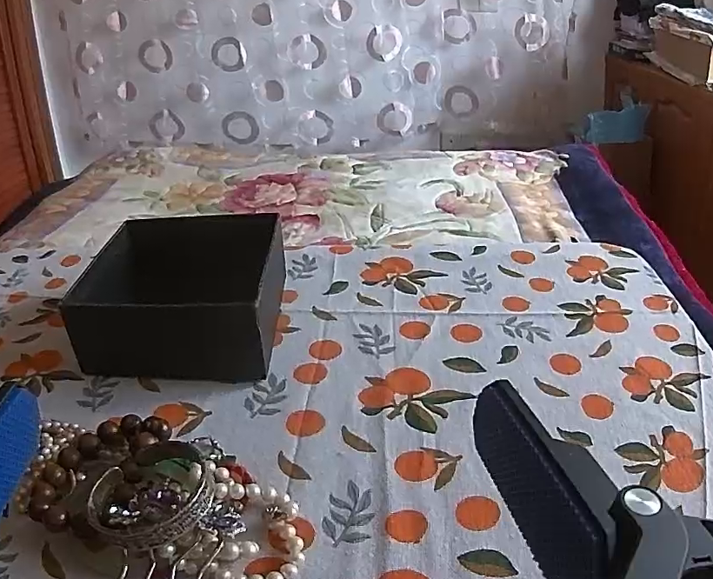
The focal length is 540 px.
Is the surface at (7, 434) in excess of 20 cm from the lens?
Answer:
No
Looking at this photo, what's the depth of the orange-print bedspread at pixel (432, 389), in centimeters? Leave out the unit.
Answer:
31
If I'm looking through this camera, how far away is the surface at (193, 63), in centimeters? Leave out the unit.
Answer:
201
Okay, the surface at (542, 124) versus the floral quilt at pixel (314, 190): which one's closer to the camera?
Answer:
floral quilt at pixel (314, 190)
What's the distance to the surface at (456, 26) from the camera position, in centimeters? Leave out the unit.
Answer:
193
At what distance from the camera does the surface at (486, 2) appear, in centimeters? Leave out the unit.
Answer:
187
